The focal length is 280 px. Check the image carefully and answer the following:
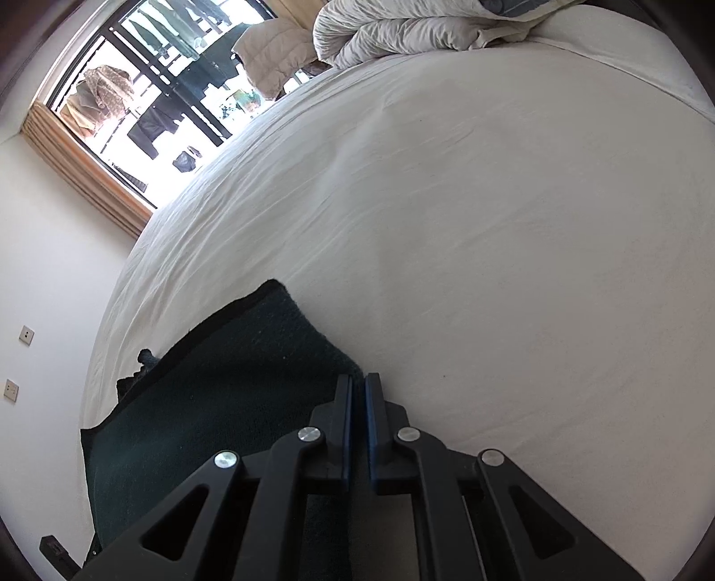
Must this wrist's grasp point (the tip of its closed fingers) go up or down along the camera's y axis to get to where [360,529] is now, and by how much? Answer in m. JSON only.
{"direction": "down", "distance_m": 0.054}

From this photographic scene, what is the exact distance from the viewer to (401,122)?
24.2cm

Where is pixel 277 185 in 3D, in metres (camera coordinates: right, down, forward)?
(-0.096, -0.148, 0.293)

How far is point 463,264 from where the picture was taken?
129mm

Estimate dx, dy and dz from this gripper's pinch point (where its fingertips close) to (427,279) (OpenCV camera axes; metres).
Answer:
(0.033, -0.052, 0.005)

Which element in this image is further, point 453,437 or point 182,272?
point 182,272

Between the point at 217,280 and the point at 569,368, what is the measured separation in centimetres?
27.9

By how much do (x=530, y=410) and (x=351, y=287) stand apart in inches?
4.36

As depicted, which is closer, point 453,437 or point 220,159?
point 453,437

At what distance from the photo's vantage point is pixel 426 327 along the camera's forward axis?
0.12 meters

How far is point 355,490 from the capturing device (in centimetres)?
9.6

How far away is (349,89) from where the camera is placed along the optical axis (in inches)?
17.18

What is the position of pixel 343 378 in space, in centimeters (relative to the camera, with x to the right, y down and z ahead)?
(-0.7, 2.9, 11.4)

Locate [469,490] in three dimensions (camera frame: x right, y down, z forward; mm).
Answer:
(31, 51, 61)

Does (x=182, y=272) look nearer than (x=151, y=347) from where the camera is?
No

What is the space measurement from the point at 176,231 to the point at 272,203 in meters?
0.37

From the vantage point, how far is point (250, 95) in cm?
221.1

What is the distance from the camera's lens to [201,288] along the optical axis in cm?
25.6

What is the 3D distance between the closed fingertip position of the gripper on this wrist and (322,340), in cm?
2.9

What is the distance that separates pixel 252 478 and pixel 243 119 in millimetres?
3483

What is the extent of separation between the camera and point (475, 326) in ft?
0.36

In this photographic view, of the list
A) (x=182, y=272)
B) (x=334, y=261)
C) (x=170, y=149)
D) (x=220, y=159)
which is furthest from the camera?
(x=170, y=149)

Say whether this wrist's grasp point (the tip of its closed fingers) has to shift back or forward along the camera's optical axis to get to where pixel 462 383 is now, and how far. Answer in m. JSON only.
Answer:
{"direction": "back", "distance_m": 0.027}

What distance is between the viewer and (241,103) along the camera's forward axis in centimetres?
224.4

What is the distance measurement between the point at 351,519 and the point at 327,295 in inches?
4.70

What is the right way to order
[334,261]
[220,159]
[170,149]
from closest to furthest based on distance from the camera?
[334,261], [220,159], [170,149]

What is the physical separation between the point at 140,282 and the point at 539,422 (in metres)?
0.68
